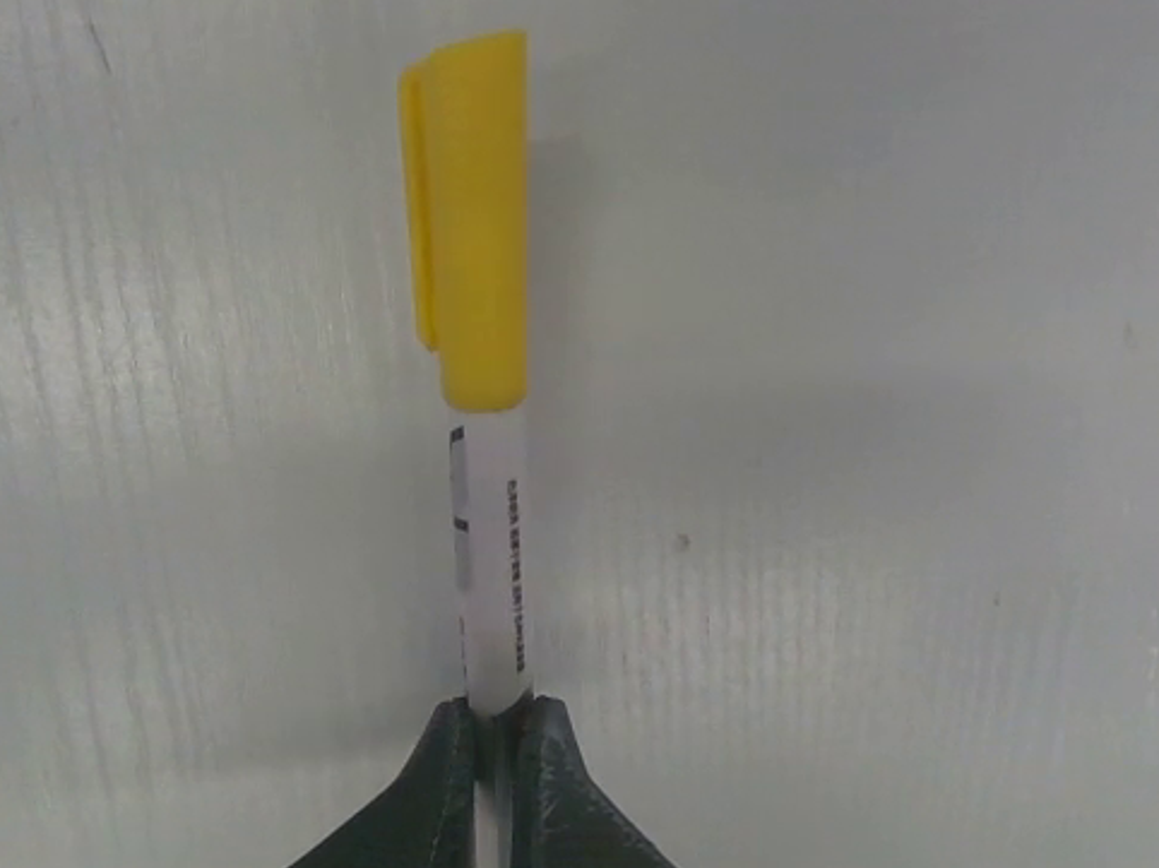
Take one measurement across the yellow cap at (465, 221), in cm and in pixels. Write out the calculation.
True span ≈ 4.9 cm
Opposite edges: (461, 45), (470, 413)
Span in pixels = √((470 - 461)² + (413 - 45)²) = 368 px
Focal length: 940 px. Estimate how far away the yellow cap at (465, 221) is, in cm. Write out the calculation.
Depth = focal length · true span / span in pixels = 940 · 4.9 / 368 = 12.5 cm
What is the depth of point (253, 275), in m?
0.132
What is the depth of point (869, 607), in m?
0.164
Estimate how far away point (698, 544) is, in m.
0.155
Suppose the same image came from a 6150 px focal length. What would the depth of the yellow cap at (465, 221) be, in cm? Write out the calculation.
Depth = focal length · true span / span in pixels = 6150 · 4.9 / 368 = 81.9 cm
